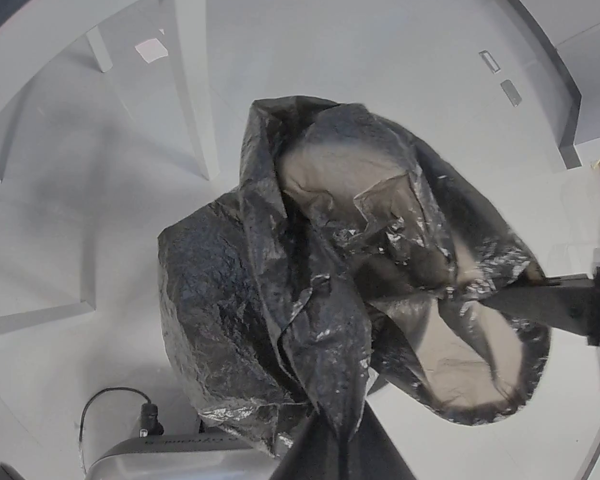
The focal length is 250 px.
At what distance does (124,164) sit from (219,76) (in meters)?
0.26

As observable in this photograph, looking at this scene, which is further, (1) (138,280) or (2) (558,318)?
(1) (138,280)

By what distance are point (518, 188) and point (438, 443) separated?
0.91 metres

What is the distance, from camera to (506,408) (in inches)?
3.87

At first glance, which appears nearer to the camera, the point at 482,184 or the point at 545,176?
the point at 482,184

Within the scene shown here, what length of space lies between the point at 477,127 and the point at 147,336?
105.0 cm

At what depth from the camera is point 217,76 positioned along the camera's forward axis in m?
0.48

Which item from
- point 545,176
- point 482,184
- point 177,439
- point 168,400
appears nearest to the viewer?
point 177,439

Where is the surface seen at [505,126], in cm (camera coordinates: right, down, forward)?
(77.1, -47.0, 72.8)

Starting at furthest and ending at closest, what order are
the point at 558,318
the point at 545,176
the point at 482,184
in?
1. the point at 545,176
2. the point at 482,184
3. the point at 558,318

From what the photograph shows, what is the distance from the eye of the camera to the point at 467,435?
0.52m

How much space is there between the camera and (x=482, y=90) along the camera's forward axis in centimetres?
71.7

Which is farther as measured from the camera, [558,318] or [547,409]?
[547,409]

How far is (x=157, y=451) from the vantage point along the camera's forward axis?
7.47 inches

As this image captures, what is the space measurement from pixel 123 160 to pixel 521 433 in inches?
62.55

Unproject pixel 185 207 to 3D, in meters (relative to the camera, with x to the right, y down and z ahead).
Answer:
(-0.204, -0.060, 0.432)

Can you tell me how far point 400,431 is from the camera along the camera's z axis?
47.2 cm

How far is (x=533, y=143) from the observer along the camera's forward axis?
0.79m

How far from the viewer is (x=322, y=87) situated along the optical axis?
1.750ft

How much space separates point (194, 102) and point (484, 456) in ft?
4.01

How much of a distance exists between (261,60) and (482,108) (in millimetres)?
753

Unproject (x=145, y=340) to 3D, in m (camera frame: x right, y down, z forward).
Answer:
(-0.276, 0.167, 0.382)

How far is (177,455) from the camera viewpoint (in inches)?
7.53
